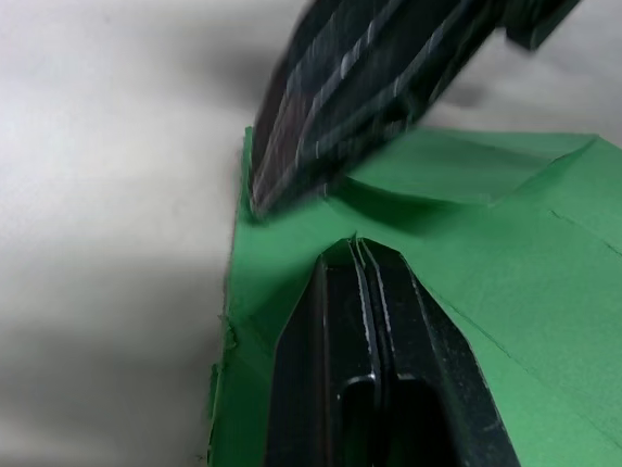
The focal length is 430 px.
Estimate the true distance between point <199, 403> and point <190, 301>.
2.3 cm
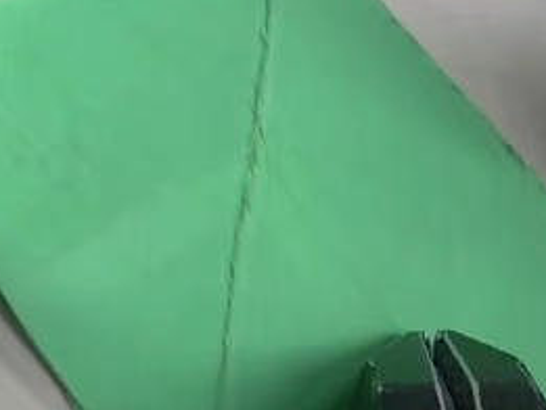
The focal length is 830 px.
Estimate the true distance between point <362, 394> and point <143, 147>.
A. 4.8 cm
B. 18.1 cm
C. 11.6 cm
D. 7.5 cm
A
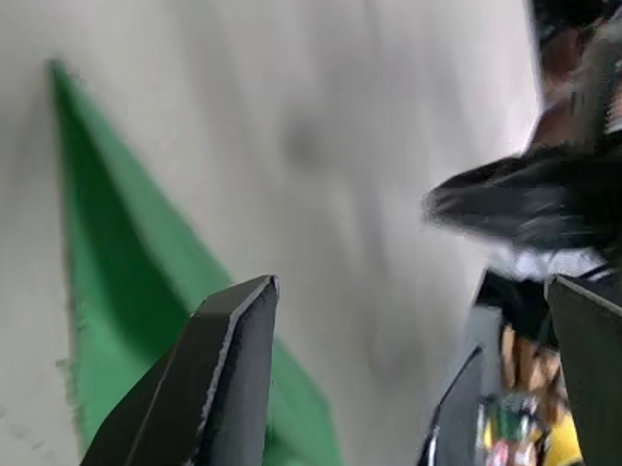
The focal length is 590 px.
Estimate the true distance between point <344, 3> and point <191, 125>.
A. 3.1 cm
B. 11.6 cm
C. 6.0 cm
B
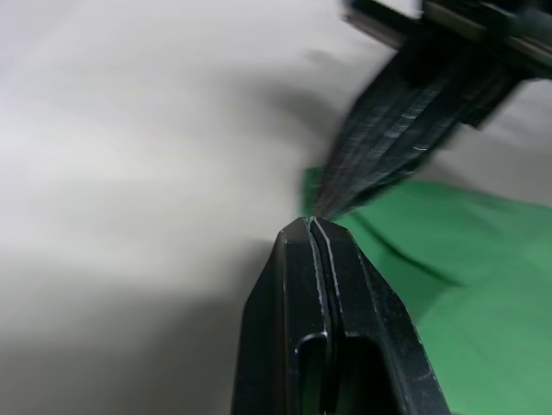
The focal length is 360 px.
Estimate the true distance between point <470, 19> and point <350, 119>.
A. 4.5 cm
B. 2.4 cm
A
